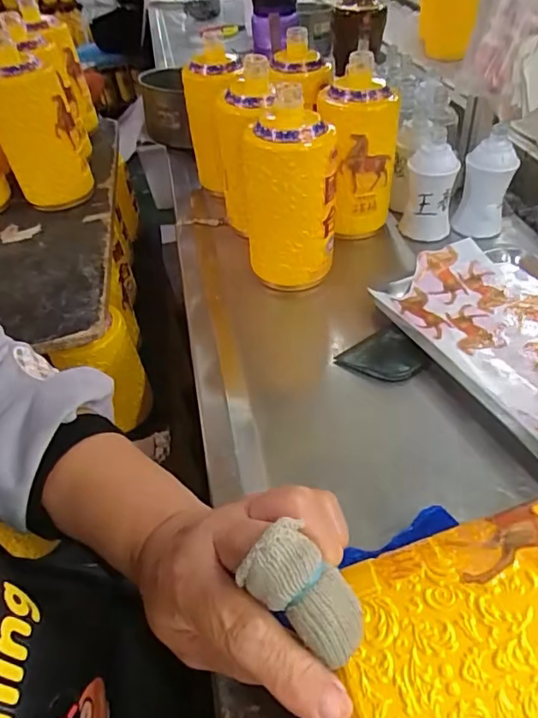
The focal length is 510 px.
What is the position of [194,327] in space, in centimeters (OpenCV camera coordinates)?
(-8.1, -3.5, 55.7)

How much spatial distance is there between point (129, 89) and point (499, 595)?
104.06 inches

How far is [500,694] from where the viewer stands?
17.6 centimetres

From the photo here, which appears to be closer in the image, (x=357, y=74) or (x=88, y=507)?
(x=88, y=507)

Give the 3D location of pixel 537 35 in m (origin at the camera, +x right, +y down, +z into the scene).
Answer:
(0.253, -0.305, 0.474)

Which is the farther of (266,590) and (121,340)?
(121,340)

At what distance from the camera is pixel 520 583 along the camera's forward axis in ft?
0.620

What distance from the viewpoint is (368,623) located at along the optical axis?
7.69 inches

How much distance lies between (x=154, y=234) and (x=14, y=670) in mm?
1011

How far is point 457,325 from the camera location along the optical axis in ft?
1.603

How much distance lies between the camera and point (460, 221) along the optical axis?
604 mm

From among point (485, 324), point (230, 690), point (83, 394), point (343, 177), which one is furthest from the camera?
point (343, 177)

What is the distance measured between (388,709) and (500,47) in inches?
21.28

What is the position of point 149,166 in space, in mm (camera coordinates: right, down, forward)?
(-437, -706, 1869)

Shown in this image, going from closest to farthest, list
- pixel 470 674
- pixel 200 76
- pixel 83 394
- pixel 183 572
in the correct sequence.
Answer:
pixel 470 674 → pixel 183 572 → pixel 83 394 → pixel 200 76

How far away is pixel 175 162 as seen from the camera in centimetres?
81.3

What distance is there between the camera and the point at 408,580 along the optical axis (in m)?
0.205

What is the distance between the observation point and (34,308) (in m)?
0.515

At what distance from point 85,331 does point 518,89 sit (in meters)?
0.483

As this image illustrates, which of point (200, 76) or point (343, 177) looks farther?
point (200, 76)

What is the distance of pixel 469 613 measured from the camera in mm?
187

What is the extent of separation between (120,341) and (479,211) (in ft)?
1.422
